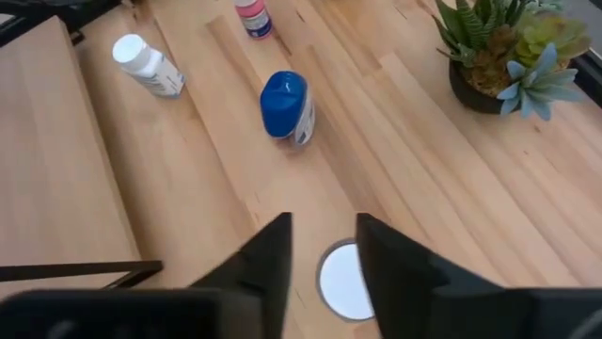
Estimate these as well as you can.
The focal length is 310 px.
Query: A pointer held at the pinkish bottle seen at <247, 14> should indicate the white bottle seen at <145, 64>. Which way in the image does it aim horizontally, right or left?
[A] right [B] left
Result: [B]
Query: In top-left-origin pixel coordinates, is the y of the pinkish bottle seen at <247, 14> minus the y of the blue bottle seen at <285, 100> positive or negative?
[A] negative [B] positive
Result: [A]
